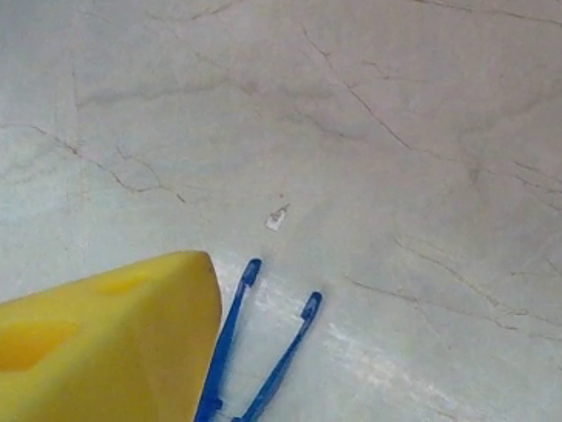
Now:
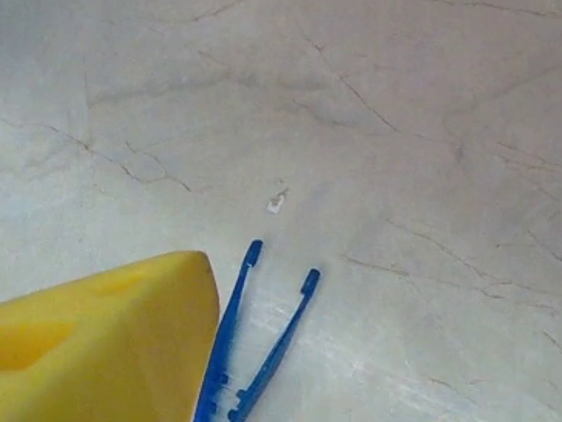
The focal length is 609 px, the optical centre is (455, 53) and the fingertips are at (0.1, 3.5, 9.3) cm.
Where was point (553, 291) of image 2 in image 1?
out of view
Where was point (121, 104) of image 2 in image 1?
[112, 106]
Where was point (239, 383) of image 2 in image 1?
[234, 410]
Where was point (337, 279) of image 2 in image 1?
[340, 303]
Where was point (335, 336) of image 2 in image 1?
[337, 364]
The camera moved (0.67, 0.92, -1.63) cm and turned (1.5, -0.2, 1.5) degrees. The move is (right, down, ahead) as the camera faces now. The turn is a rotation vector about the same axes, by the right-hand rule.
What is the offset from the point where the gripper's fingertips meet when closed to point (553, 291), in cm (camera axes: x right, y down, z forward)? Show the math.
Same point in image 1: out of view, so can't triangulate
Depth ~ 20.5 cm
Right of the camera = (x - centre x) * depth / focal length = (553 - 455) * 20.5 / 609 = 3.3 cm
Down from the camera = (y - centre y) * depth / focal length = (291 - 53) * 20.5 / 609 = 8.0 cm
Offset = (right, down, depth) - fingertips = (3.3, 8.0, 20.5) - (0.1, 3.5, 9.3) = (3.2, 4.5, 11.2) cm
Between the fingers? no
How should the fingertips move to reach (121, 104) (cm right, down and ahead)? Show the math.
Same point in image 1: (112, 106)
Lens distortion: small
With the camera's turn undone = (112, 106) rotated by (-1.5, 0.2, -1.5) degrees = (116, 131)
Parallax in y = 131 - 104 = 27 px
Pixels from centre = 131 - 53 = 78 px
Depth = (focal length * move down - pixels from centre * move ahead) / parallax = (609 * 0.92 - 78 * (-1.63)) / 27 = (560.28 - (-127.14)) / 27 = 687.42 / 27 = 25.5 cm
Right of the camera ~ -14.2 cm
Down from the camera ~ 2.2 cm
Offset = (right, down, depth) - fingertips = (-14.2, 2.2, 25.5) - (0.1, 3.5, 9.3) = (-14.3, -1.3, 16.2) cm
Between the fingers? no
